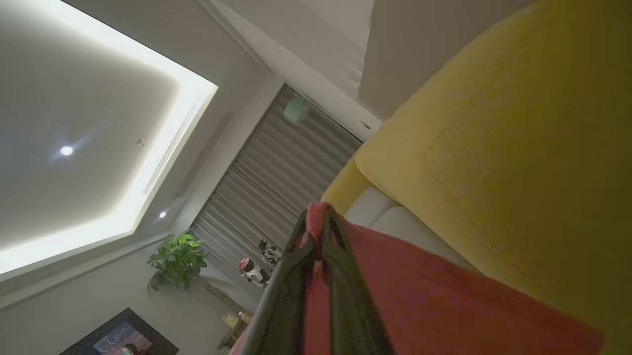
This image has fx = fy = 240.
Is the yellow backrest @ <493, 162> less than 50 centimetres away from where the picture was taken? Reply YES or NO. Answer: YES
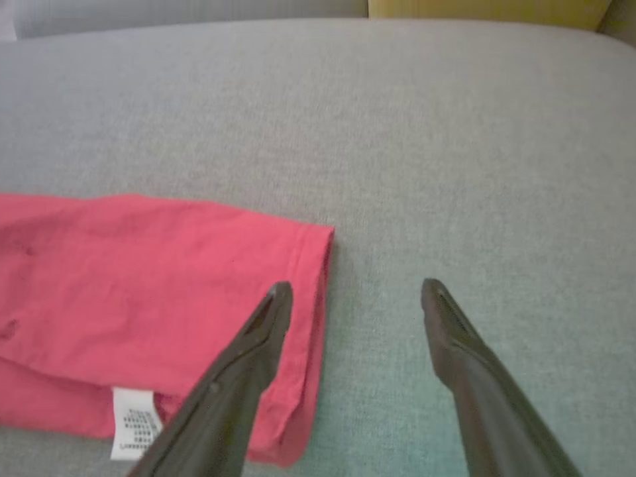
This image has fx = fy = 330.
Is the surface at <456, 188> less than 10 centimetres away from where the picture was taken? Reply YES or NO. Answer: NO
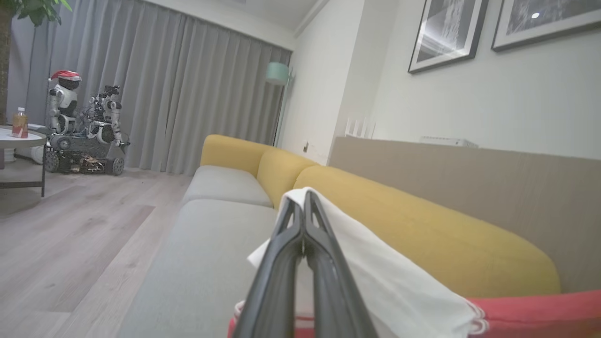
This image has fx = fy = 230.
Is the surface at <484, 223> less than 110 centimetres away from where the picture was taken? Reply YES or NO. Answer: YES
